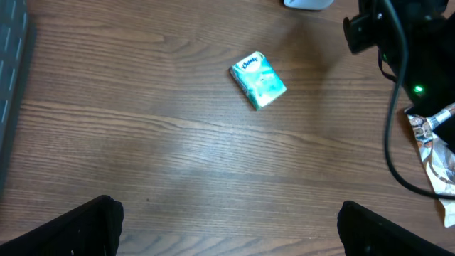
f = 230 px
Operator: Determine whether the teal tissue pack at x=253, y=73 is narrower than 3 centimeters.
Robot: no
